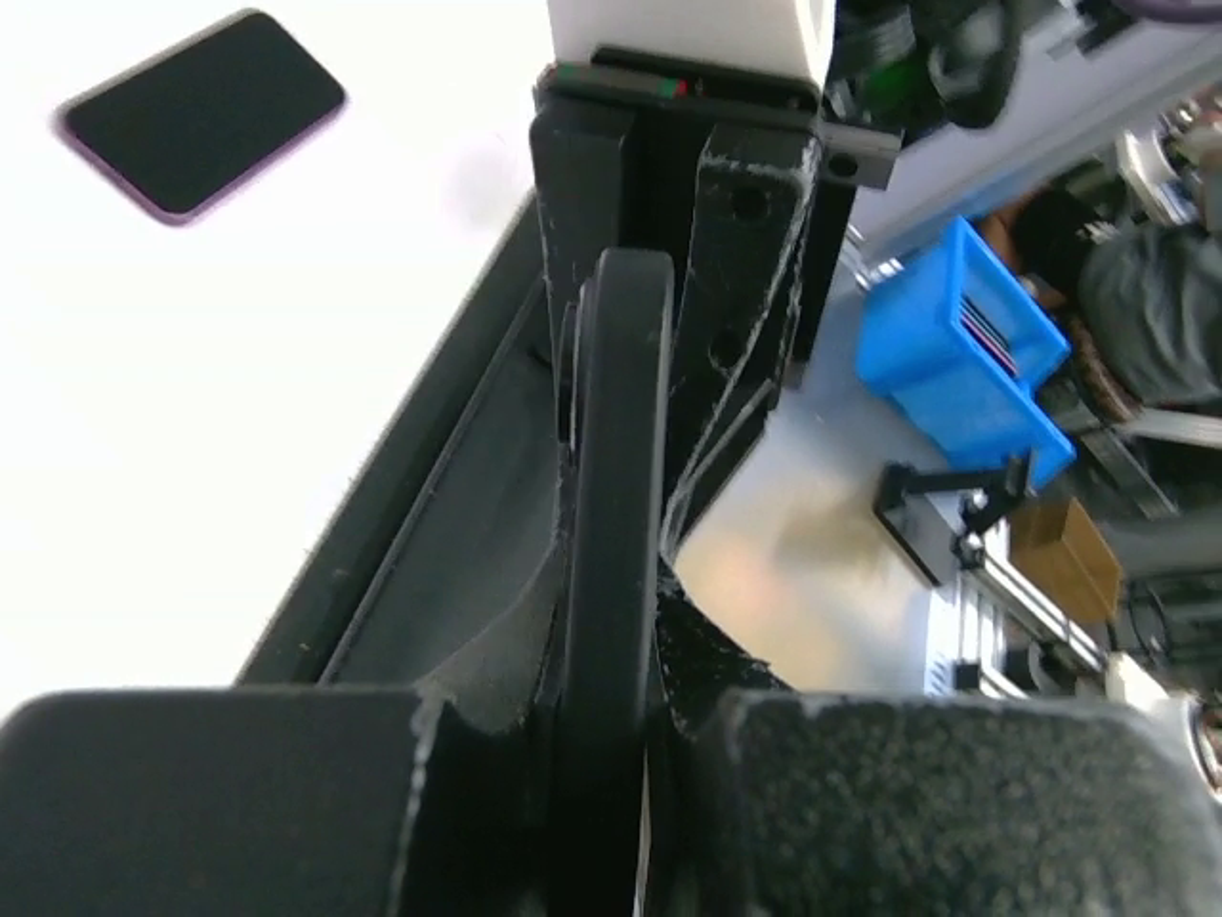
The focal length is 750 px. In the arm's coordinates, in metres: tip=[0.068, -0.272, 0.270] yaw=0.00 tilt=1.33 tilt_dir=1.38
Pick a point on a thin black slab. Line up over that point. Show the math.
Thin black slab: at (619, 421)
Spot straight below the gripper: (259, 675)
Gap right in the picture: about -0.042 m (measured in the arm's xy plane; from this camera angle, the point appears right of the landing spot)
Gap up in the picture: about -0.004 m
Picture right, in the arm's axes = (cos(yaw), sin(yaw)) = (cos(0.00), sin(0.00)) = (1.000, 0.000)
Picture up, in the arm's axes = (-sin(yaw), cos(yaw)) = (0.000, 1.000)
Move = gap right * picture right + gap up * picture up = -0.042 * (1.000, 0.000) + (-0.004) * (0.000, 1.000) = (-0.042, -0.004) m
Target = tip + move = (0.068, -0.272) + (-0.042, -0.004) = (0.026, -0.276) m
Length of the move = sqrt((-0.042)^2 + (-0.004)^2) = 0.042 m
Lined up before the move (within 0.02 m)? 0.042 >= 0.02, so no
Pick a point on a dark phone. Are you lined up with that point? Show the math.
Dark phone: at (201, 111)
Spot straight below the gripper: (259, 675)
Gap right in the picture: about -0.080 m
Gap up in the picture: about 0.281 m
Picture right, in the arm's axes = (cos(yaw), sin(yaw)) = (cos(0.00), sin(0.00)) = (1.000, 0.000)
Picture up, in the arm's axes = (-sin(yaw), cos(yaw)) = (0.000, 1.000)
Move = gap right * picture right + gap up * picture up = -0.080 * (1.000, 0.000) + 0.281 * (0.000, 1.000) = (-0.080, 0.281) m
Target = tip + move = (0.068, -0.272) + (-0.080, 0.281) = (-0.012, 0.009) m
Length of the move = sqrt((-0.080)^2 + 0.281^2) = 0.292 m
Lined up (within 0.02 m)? 0.292 >= 0.02, so no
